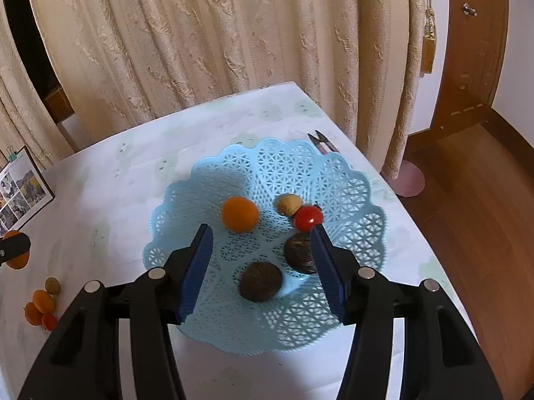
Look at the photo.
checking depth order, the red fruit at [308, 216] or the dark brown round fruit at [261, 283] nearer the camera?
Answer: the dark brown round fruit
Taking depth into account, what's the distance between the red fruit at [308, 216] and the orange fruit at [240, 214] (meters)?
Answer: roughly 0.068 metres
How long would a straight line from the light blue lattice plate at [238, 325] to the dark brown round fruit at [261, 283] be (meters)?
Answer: roughly 0.042 metres
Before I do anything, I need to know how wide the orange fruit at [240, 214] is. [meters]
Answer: roughly 0.039 metres
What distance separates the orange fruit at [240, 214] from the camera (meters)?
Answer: roughly 0.226 metres
